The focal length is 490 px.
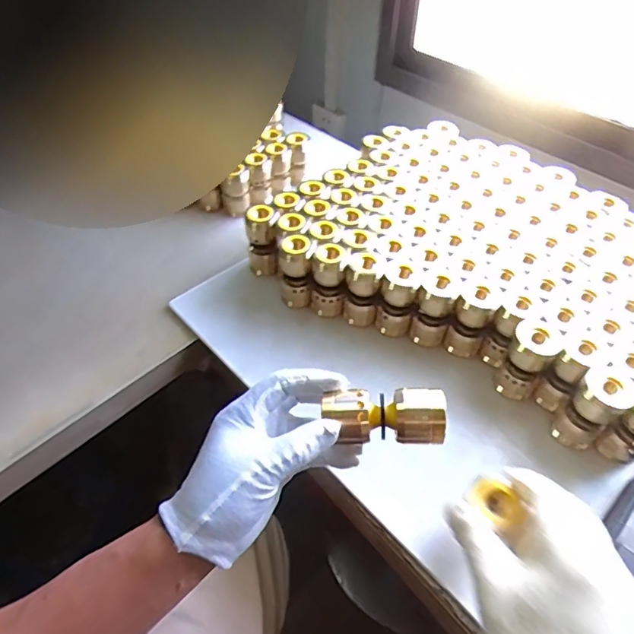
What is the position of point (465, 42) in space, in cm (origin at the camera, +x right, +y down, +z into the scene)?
(27.4, -50.6, 89.9)

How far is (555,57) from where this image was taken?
90.8 centimetres

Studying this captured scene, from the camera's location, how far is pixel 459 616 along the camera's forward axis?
0.405m

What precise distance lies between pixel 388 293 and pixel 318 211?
0.145 meters

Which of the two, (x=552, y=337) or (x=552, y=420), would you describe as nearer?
(x=552, y=337)

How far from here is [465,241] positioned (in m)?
0.570

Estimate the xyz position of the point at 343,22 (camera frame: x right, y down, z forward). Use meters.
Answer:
(0.049, -0.554, 0.915)

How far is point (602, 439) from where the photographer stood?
0.483 meters

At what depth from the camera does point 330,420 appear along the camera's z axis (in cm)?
34.8

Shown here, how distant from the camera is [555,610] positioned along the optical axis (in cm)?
28.1

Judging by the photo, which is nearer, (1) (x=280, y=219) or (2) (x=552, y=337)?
(2) (x=552, y=337)

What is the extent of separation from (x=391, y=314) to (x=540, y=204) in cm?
24.5

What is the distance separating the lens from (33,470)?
50.7 cm

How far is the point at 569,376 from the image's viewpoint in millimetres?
484

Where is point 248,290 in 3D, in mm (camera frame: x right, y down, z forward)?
(-88, -34, 633)

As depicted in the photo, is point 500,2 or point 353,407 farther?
point 500,2

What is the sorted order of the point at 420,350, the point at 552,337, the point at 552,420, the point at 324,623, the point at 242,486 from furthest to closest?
1. the point at 324,623
2. the point at 420,350
3. the point at 552,420
4. the point at 552,337
5. the point at 242,486

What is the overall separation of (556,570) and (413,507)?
0.218m

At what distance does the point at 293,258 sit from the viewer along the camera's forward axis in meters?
0.573

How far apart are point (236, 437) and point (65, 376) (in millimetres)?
301

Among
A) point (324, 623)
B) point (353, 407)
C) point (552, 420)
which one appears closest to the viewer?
point (353, 407)

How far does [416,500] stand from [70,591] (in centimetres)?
32.5

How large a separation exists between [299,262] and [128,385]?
9.41 inches
